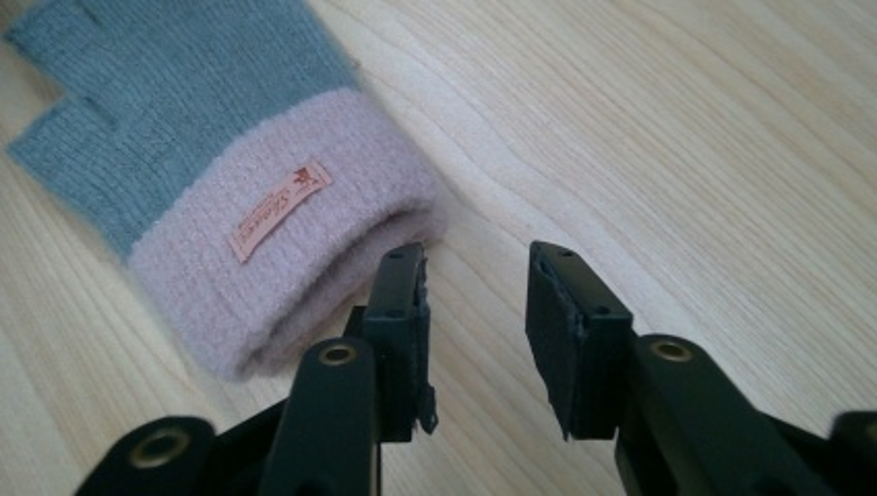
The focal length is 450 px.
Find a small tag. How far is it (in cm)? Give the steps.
Position in the image: (309, 180)
Edge pixels: (234, 248), (322, 166)
Size in pixels = √((322 - 234)² + (248 - 166)²) = 120 px
True size ≈ 3.1 cm
Depth = focal length · true size / size in pixels = 450 · 3.1 / 120 = 11.6 cm
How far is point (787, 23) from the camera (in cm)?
17.9
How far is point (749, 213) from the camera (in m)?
0.157
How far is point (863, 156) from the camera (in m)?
0.163
